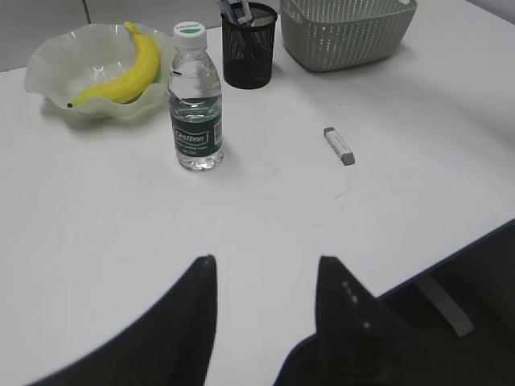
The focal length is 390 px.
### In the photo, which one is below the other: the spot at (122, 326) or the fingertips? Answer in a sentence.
In the photo, the spot at (122, 326) is below the fingertips.

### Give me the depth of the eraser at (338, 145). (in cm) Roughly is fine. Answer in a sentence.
The eraser at (338, 145) lies at roughly 52 cm from the camera.

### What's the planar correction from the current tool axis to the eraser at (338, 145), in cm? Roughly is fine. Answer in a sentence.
Aligning the claw with the eraser at (338, 145) in the gripper frame takes 10 cm to the right and 7 cm down.

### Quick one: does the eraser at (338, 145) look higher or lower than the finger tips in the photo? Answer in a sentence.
In the photo, the eraser at (338, 145) appears higher than the finger tips.

